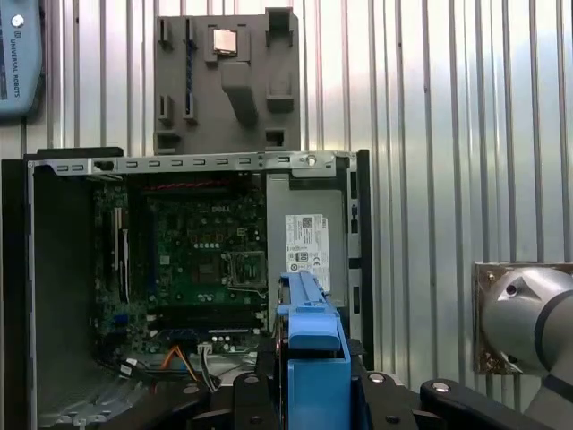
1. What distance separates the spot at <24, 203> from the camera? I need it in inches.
13.6 in.
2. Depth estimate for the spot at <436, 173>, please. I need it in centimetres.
51.8 cm.
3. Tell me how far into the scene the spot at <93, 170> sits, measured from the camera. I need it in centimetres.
34.4 cm.
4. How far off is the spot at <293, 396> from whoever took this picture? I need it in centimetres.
11.7 cm.
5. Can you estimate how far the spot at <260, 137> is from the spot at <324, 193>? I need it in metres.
0.195 m.
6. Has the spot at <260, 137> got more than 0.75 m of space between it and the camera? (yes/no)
No.
